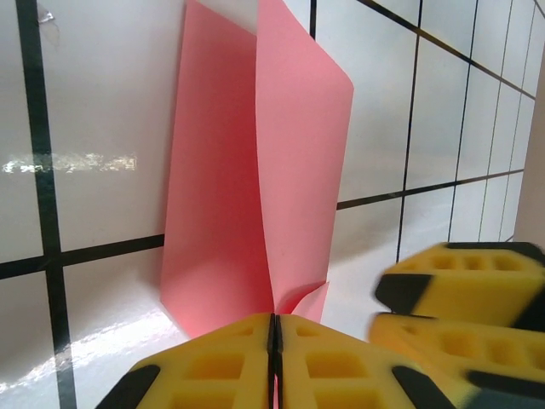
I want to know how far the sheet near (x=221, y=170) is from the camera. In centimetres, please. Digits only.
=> 11.7
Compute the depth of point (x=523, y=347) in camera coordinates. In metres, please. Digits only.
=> 0.106
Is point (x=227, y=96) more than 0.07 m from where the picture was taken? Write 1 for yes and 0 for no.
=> 1
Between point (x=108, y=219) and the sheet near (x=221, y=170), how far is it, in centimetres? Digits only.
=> 4.0
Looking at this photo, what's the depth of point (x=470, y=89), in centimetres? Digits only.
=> 28.3
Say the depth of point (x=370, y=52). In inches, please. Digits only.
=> 6.7
